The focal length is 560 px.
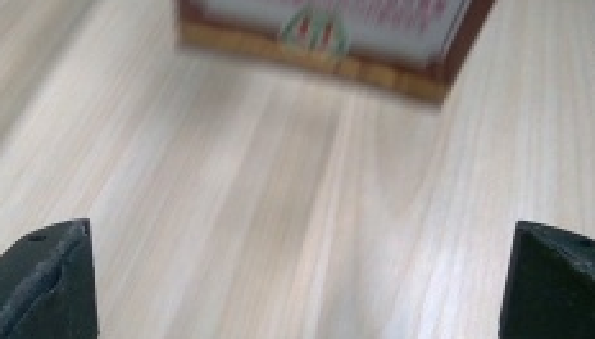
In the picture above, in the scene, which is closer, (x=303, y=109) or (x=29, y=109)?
(x=29, y=109)

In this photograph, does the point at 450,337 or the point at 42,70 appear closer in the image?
the point at 450,337

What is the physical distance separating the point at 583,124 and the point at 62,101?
174 millimetres

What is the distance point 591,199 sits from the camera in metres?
0.183

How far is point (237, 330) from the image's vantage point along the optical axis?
0.135 meters

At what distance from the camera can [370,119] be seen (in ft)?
0.606

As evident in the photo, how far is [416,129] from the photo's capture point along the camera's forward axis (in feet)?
0.611

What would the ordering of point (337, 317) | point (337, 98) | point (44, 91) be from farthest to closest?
point (337, 98) > point (44, 91) > point (337, 317)

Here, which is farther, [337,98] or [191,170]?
[337,98]

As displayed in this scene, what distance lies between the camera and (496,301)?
6.09 inches

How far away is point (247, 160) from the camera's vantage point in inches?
6.51

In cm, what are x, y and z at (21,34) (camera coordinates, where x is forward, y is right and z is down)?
(17.7, -8.9, -4.3)

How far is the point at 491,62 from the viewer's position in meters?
0.213

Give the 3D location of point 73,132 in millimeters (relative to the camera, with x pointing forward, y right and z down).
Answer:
(159, -65, -11)

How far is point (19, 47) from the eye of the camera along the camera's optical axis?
0.174 meters

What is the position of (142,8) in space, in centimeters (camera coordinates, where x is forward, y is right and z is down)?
(19.4, -5.4, -5.5)

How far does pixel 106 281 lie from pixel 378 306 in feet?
0.232

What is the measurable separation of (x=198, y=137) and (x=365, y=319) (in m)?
0.072

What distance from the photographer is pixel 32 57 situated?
0.564 ft

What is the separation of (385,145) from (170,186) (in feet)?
0.226

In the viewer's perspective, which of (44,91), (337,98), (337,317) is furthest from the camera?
(337,98)

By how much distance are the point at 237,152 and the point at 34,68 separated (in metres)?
0.069

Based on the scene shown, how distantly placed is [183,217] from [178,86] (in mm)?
48
